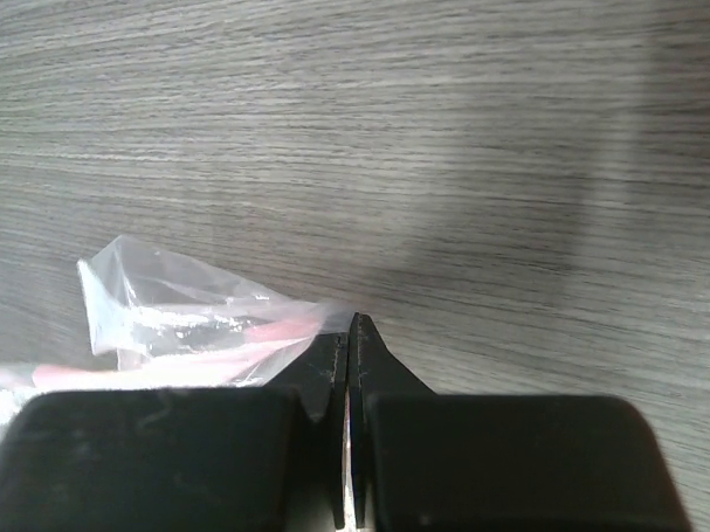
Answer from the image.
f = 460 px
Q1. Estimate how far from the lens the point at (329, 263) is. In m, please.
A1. Its depth is about 0.161 metres.

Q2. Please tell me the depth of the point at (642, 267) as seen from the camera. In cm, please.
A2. Its depth is about 11.3 centimetres.

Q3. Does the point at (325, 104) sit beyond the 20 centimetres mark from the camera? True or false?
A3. False

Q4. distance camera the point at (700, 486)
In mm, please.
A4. I'd estimate 123 millimetres.

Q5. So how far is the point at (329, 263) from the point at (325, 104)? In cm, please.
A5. 5.3 centimetres

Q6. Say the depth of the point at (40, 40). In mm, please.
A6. It's roughly 199 millimetres from the lens.

